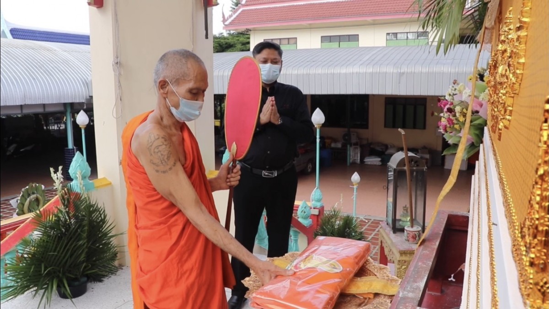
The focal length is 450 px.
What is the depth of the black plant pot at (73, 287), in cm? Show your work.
Edges: (57, 292), (87, 284)
Physical span ≈ 20.4 cm
Span in the image = sqrt((87 - 57)^2 + (292 - 284)^2) = 31 px
Depth = focal length * physical span / span in the image = 450 * 20.4 / 31 = 296.1 cm
